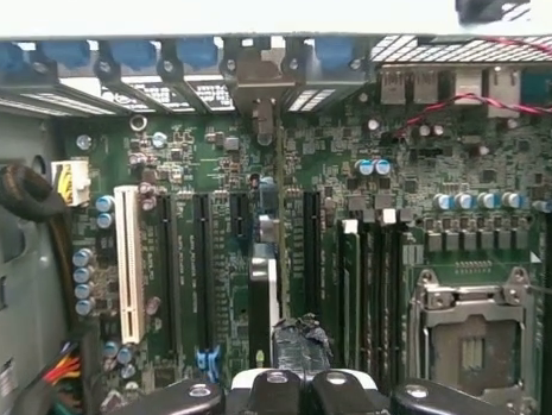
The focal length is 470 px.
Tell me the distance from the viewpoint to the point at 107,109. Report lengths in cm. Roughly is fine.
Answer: 23
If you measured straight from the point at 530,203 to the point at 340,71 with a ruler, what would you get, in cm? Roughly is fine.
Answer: 18
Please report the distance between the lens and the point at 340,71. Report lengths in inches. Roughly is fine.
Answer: 6
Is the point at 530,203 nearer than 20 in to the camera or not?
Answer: Yes.
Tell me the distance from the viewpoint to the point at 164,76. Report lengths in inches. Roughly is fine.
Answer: 6
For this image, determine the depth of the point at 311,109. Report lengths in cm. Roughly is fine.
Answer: 25
